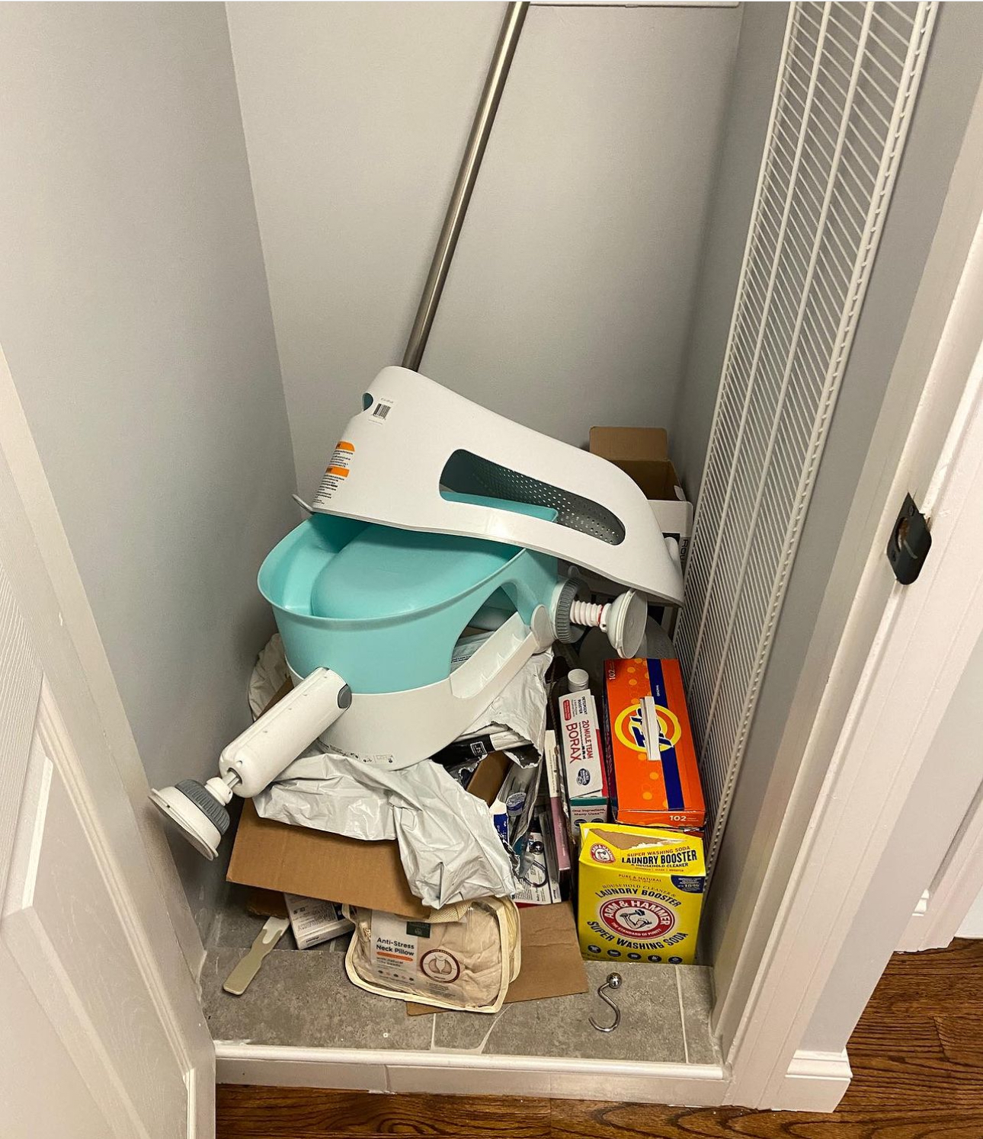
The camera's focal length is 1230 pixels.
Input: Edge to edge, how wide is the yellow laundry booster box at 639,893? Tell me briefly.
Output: Looks like 0.18 m.
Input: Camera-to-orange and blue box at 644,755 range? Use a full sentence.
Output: The camera is 1.78 m from the orange and blue box at 644,755.
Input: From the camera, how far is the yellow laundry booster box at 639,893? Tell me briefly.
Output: 1.73 m from the camera.
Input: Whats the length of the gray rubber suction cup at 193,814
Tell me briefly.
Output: Looks like 0.09 m.
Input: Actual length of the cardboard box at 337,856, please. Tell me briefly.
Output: 0.38 m.
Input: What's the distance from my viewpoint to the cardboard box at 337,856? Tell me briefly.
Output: Approximately 1.70 m.
